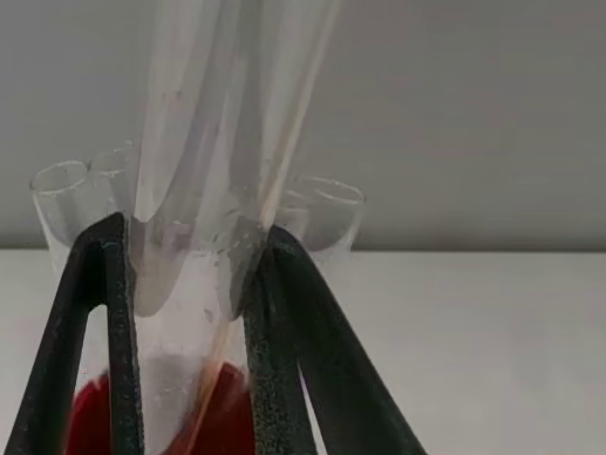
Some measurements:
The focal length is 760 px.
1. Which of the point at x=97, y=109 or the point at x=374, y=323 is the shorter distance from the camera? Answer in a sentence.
Of the point at x=97, y=109 and the point at x=374, y=323, the one in front from the camera's view is the point at x=97, y=109.
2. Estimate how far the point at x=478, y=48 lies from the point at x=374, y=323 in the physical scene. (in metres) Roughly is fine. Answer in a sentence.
distance from the point at x=374, y=323 to the point at x=478, y=48 is roughly 0.14 metres
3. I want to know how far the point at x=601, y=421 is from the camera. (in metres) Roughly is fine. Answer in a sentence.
The point at x=601, y=421 is at a depth of 0.41 metres.
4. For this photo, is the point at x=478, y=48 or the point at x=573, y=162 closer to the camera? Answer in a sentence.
Between the point at x=478, y=48 and the point at x=573, y=162, the one that comes first in depth is the point at x=478, y=48.
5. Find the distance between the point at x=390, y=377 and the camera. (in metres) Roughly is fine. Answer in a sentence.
The point at x=390, y=377 lies at roughly 0.40 metres from the camera.
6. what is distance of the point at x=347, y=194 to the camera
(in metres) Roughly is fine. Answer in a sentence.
Looking through the camera, the point at x=347, y=194 is about 0.42 metres away.
